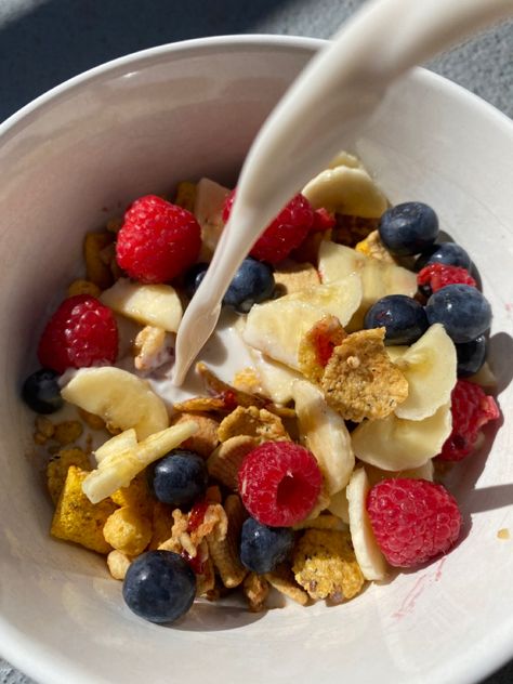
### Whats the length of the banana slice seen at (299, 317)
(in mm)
34mm.

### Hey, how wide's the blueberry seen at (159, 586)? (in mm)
17mm.

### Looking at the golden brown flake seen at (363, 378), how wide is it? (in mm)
22mm.

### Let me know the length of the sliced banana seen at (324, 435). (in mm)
29mm.

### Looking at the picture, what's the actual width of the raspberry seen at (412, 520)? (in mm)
22mm.

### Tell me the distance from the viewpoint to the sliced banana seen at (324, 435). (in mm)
302mm.

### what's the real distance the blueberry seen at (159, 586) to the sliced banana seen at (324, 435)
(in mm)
56mm.

